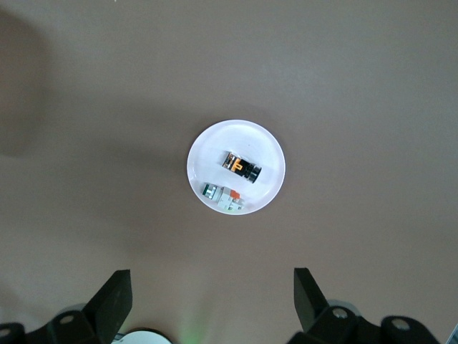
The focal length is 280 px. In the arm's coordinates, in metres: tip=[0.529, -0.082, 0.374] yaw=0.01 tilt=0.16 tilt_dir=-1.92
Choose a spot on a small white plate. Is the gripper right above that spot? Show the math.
Small white plate: pixel (242, 137)
Where the gripper would land: (233, 155)
Error right in the picture ≈ 0.016 m
Error up in the picture ≈ 0.028 m
Picture right, in the arm's axes = (cos(yaw), sin(yaw)) = (cos(0.01), sin(0.01)) = (1.000, 0.010)
Picture up, in the arm's axes = (-sin(yaw), cos(yaw)) = (-0.010, 1.000)
Move = error right * picture right + error up * picture up = 0.016 * (1.000, 0.010) + 0.028 * (-0.010, 1.000) = (0.016, 0.028) m
New position = tip + move = (0.529, -0.082) + (0.016, 0.028) = (0.545, -0.054) m
Distance to move = sqrt(0.016^2 + 0.028^2) = 0.032 m
Lined up (within 0.02 m)? 0.032 >= 0.02, so no
